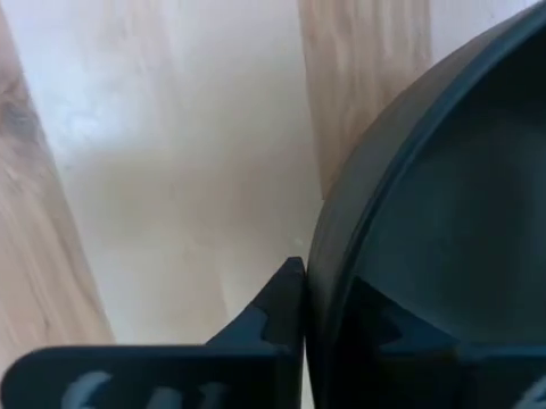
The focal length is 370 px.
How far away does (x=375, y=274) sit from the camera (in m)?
0.115

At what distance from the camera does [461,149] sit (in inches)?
4.36

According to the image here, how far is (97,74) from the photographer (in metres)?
0.105

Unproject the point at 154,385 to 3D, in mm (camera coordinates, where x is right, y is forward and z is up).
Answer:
(-12, 36, -18)

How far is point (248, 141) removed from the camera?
11.7 cm

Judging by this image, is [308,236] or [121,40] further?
[308,236]

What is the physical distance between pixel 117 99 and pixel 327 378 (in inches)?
3.66

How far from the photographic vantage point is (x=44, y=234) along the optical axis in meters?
0.114

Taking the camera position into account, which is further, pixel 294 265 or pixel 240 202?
pixel 240 202

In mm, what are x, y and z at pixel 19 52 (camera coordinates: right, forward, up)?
(-69, 100, 42)

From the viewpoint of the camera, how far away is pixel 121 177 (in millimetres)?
113

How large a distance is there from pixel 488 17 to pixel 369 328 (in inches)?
4.44

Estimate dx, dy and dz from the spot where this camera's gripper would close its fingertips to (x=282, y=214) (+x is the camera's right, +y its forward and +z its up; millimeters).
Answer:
(-7, 16, 17)

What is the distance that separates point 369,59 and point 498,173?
55 millimetres

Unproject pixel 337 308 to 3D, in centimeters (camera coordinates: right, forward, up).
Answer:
(1.2, 6.9, -2.0)

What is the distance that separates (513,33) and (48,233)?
5.10 inches

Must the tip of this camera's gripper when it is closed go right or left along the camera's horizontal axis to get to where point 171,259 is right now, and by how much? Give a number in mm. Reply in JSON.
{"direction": "left", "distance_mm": 44}

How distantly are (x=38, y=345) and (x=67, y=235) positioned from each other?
1.64 inches

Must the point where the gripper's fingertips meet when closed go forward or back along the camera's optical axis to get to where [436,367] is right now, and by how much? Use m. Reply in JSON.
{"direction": "back", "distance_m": 0.070}

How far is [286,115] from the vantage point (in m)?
0.117

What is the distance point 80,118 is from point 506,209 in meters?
0.138

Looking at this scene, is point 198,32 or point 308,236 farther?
point 308,236

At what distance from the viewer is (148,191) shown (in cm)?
11.6

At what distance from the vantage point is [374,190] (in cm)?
6.9

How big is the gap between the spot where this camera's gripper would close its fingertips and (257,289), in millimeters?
28
